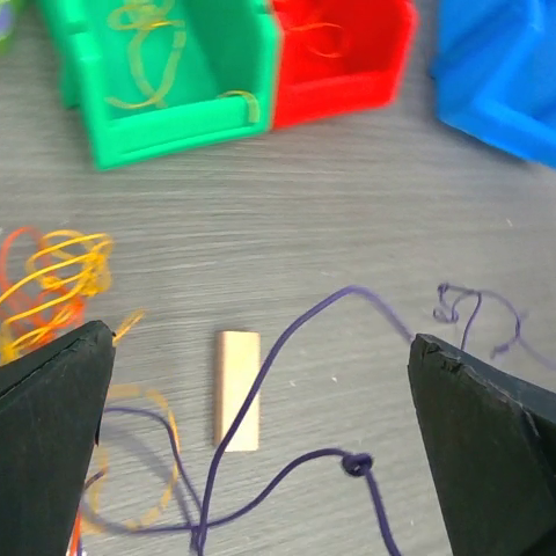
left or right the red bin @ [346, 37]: right
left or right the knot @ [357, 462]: right
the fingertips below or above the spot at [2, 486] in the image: above
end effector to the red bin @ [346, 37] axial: 326mm
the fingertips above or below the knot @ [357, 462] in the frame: above
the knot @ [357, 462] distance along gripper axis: 48mm
